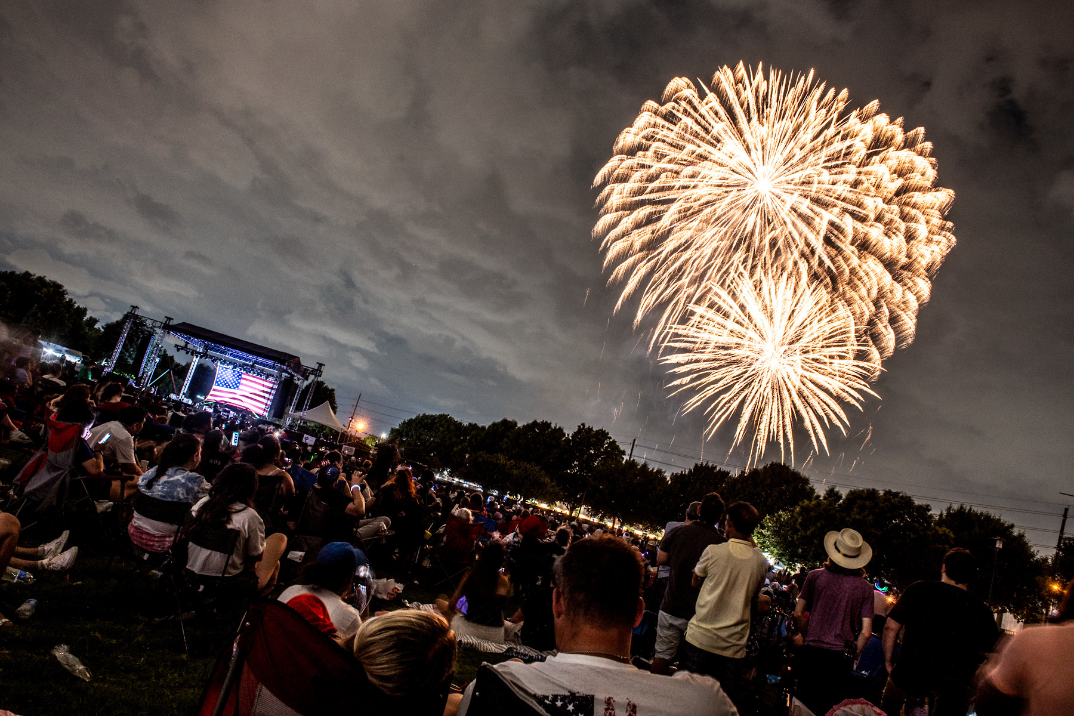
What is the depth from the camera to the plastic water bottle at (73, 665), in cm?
368.8
